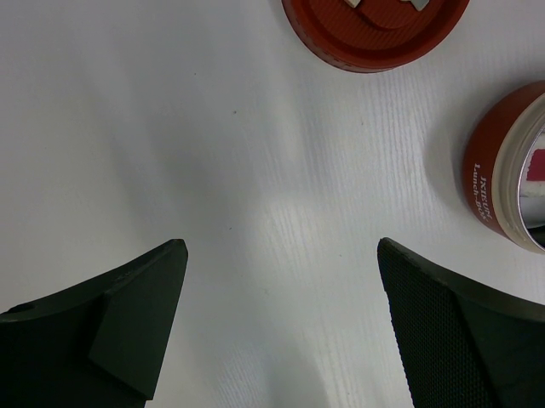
depth from camera for the red lid seen at (360, 36)
Measure in inches. Leave out the unit.
=> 8
left shift needed to align gripper with the red lid seen at (360, 36)?
=> No
